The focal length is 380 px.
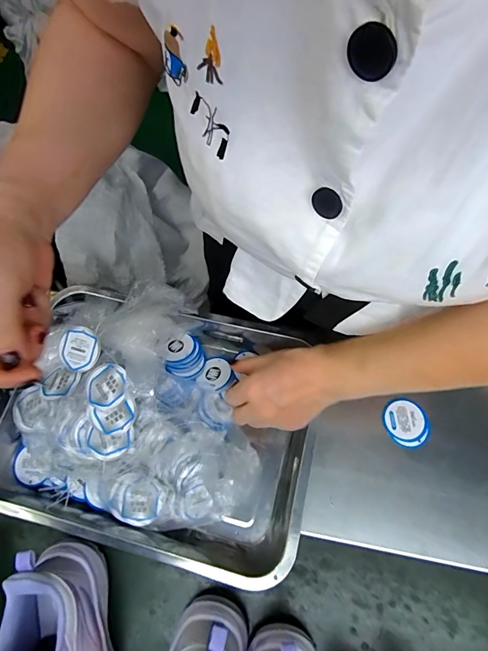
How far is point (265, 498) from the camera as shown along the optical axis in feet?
1.38

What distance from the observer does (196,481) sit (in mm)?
395

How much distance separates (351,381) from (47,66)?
1.149ft

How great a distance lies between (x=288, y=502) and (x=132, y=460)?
168 mm

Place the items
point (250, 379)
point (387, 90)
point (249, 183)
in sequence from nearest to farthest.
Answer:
point (387, 90) → point (249, 183) → point (250, 379)

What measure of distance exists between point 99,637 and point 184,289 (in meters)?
0.64

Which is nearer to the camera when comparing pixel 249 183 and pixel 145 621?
pixel 249 183

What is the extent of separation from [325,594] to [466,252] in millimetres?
392

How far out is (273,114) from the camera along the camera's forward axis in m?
0.18

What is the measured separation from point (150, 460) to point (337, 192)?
0.33 metres

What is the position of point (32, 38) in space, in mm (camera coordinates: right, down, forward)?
(-820, -1113, 1478)

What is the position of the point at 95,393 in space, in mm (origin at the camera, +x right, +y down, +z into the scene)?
(-157, 72, 401)

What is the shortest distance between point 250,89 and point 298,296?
0.21 m

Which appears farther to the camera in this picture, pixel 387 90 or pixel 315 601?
pixel 315 601

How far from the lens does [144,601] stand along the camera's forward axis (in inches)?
16.25

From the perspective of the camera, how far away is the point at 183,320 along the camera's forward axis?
470 millimetres

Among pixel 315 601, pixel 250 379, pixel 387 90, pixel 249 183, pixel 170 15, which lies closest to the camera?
pixel 387 90

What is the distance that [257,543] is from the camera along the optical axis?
40.6 centimetres

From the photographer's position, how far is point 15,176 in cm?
25.3

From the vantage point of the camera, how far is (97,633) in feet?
1.22

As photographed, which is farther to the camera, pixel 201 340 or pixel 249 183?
pixel 201 340

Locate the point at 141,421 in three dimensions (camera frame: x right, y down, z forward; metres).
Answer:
(-0.109, 0.103, 0.408)

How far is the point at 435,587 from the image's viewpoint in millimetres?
402
